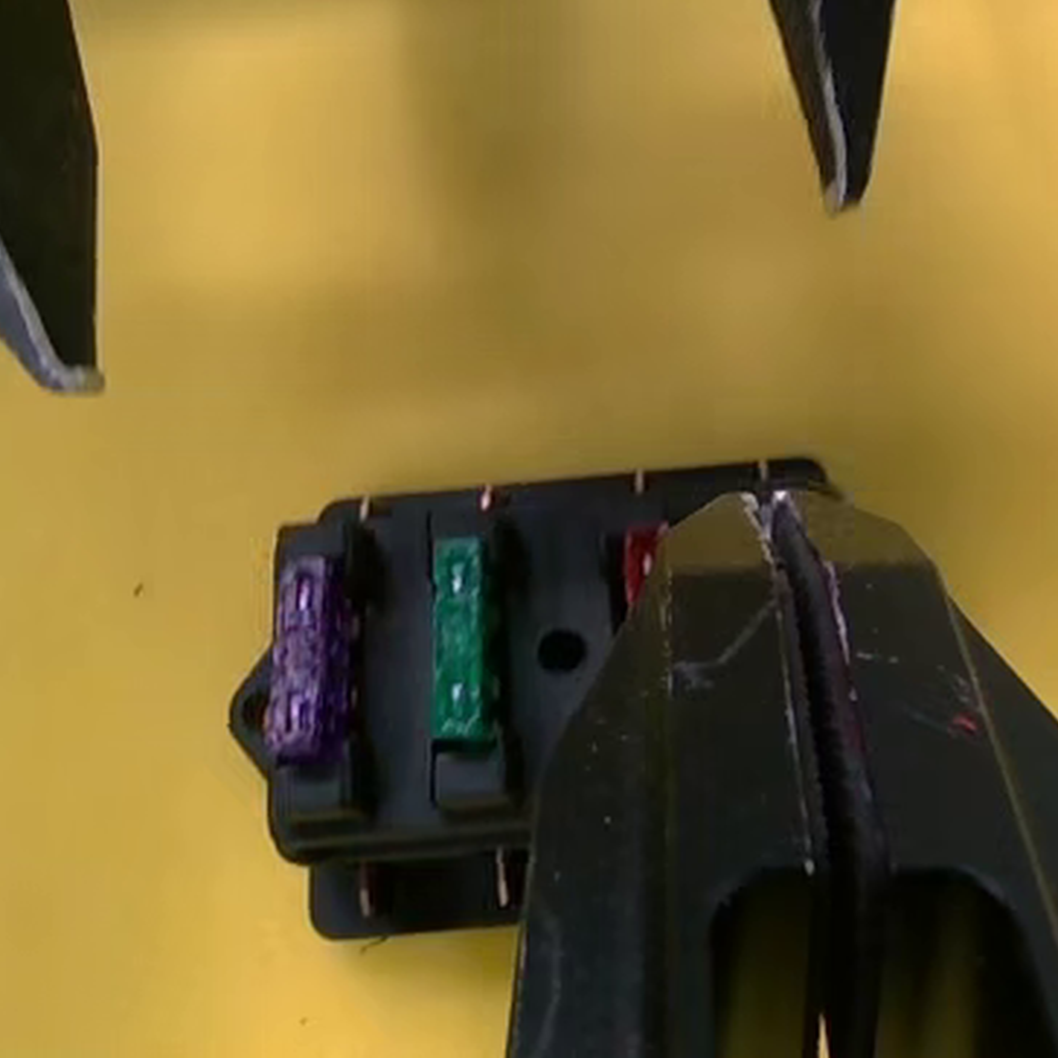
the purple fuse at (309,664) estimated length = 0.02 m.
